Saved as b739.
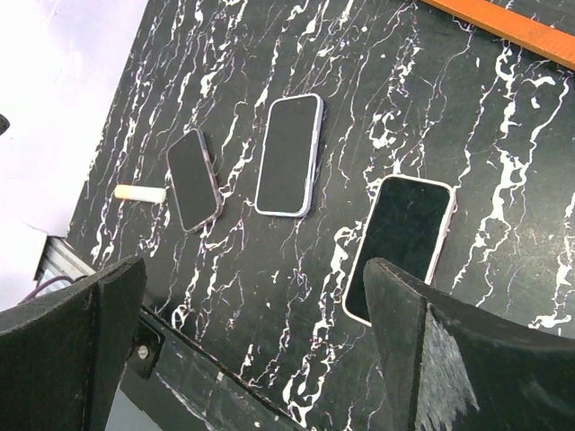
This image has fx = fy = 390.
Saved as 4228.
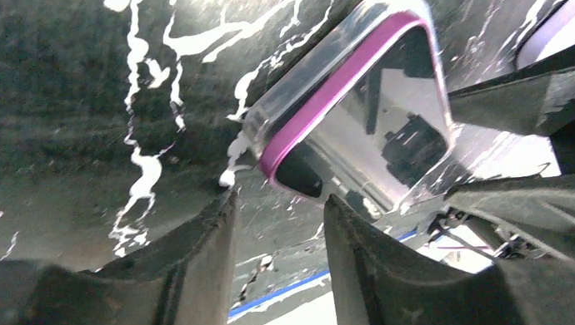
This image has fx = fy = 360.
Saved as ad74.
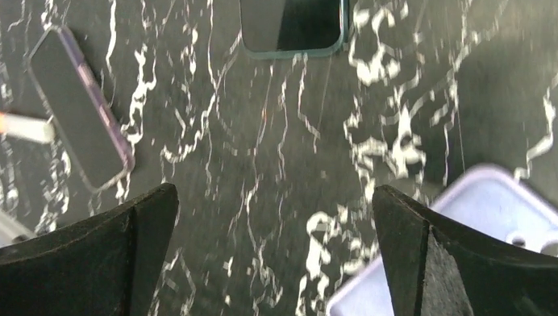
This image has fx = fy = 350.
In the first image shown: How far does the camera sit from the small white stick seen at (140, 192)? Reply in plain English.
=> Depth: 0.622m.
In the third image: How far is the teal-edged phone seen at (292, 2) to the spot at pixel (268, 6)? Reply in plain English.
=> It comes to 0.017m.
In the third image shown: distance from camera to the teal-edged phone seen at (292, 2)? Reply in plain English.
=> It's 0.207m away.
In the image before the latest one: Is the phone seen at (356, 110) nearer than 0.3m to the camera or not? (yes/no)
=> Yes.
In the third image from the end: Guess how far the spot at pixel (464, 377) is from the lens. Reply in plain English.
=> It's about 0.075m away.
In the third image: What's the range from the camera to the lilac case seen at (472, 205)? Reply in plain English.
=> It's roughly 0.186m from the lens.
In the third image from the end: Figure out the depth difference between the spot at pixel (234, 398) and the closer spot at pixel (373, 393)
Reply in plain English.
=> Roughly 0.089m farther from the camera.
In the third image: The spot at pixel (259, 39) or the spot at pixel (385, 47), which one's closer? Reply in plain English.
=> It's the spot at pixel (385, 47).
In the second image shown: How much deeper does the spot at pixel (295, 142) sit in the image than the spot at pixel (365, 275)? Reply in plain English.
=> My estimate is 0.042m.
